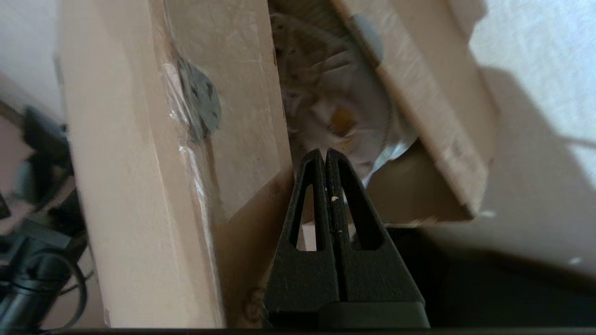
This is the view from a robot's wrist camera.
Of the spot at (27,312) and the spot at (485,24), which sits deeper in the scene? I'd go with the spot at (27,312).
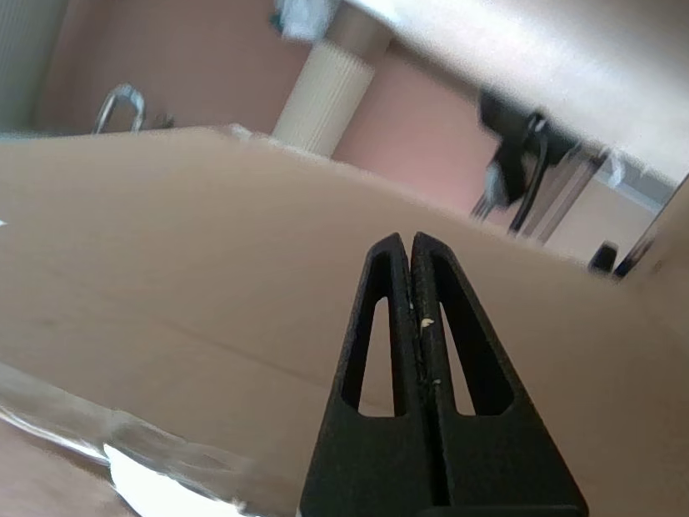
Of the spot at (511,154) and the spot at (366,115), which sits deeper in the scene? I'd go with the spot at (366,115).
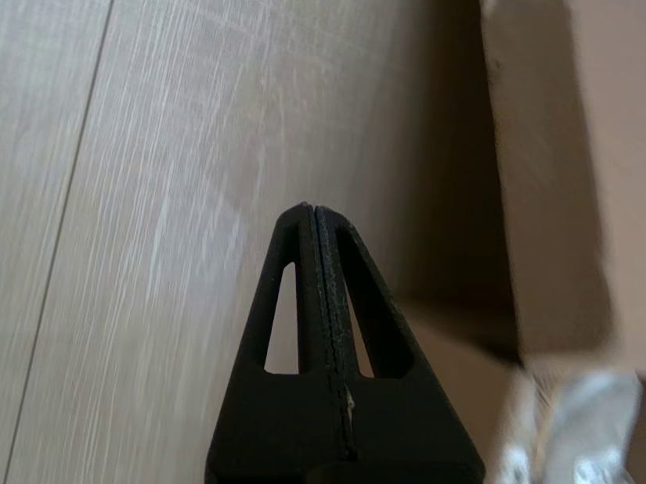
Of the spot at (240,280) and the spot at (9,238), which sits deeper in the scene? I'd go with the spot at (240,280).
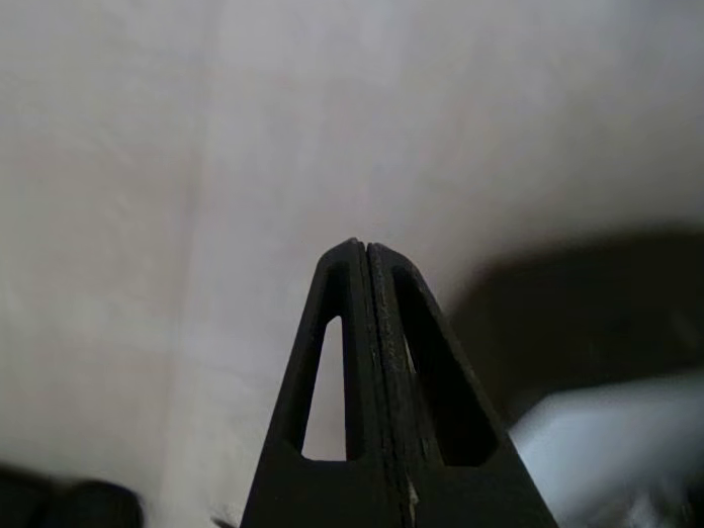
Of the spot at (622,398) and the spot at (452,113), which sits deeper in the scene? I'd go with the spot at (452,113).
